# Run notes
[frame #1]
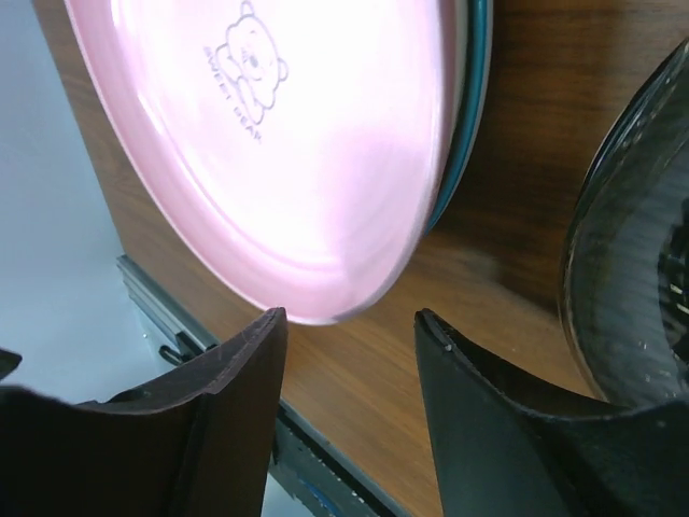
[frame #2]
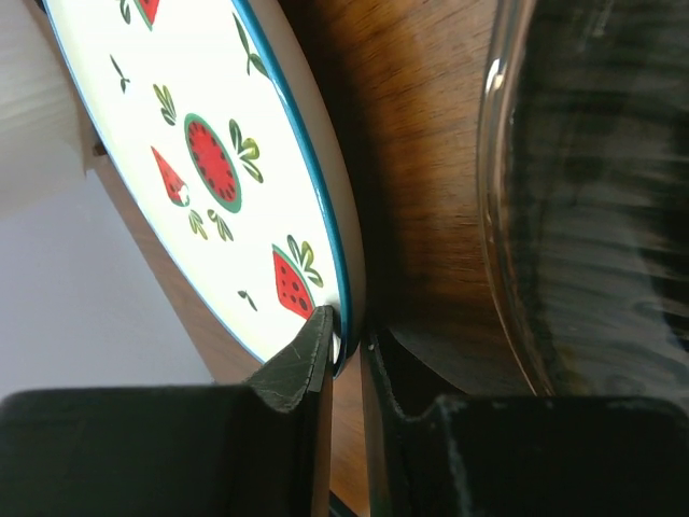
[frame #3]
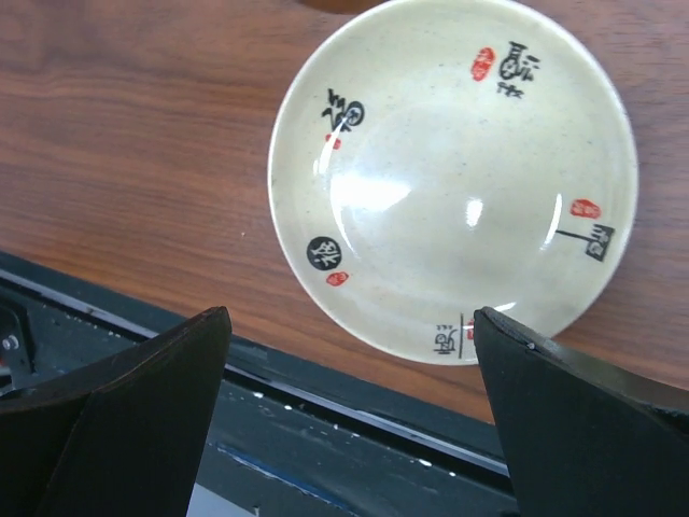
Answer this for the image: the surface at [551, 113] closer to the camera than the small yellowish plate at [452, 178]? Yes
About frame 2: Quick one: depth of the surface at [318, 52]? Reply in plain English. 101 mm or so.
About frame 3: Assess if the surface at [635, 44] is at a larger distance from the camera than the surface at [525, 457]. Yes
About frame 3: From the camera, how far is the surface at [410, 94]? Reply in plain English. 176 mm.
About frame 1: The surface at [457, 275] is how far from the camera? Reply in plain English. Approximately 171 mm.
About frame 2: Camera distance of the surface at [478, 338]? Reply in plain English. Approximately 110 mm.
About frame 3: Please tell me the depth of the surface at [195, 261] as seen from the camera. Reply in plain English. 268 mm or so.
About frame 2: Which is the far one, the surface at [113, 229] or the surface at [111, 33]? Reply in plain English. That's the surface at [113, 229].
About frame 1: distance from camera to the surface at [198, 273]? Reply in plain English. Around 404 mm.
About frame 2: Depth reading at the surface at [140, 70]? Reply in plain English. About 169 mm.
